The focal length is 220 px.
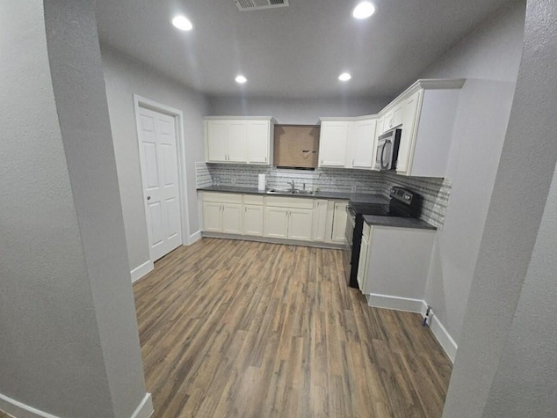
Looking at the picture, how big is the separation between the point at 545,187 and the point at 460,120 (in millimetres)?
1701

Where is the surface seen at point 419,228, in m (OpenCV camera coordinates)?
(1.35, 0.19, 2.09)

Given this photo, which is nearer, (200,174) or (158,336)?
(158,336)

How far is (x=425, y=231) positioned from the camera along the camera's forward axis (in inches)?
82.1

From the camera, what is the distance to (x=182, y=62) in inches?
99.4

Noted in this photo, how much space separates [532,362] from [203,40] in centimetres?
284

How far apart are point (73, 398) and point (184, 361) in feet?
2.13

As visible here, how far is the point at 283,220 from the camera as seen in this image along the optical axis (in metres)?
3.89

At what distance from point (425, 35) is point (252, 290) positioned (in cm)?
295

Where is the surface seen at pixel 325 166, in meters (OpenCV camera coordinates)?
(0.84, -0.75, 3.87)

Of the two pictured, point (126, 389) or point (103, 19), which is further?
point (103, 19)

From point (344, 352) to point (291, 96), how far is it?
3.75 metres

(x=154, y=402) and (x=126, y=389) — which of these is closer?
(x=126, y=389)

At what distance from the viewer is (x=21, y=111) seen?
31.0 inches

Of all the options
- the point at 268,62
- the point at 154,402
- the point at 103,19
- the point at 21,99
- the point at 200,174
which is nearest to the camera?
the point at 21,99

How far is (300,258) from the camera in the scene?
3457 mm

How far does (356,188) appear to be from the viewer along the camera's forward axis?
162 inches

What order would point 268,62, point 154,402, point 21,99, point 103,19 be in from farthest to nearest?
1. point 268,62
2. point 103,19
3. point 154,402
4. point 21,99

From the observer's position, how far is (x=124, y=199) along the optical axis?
2477 millimetres

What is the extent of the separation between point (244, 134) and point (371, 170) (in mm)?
2301

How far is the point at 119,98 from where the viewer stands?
231 centimetres

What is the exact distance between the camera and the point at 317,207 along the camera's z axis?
3.73 metres

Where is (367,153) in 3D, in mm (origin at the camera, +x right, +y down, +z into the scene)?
(1419, -879, 3464)
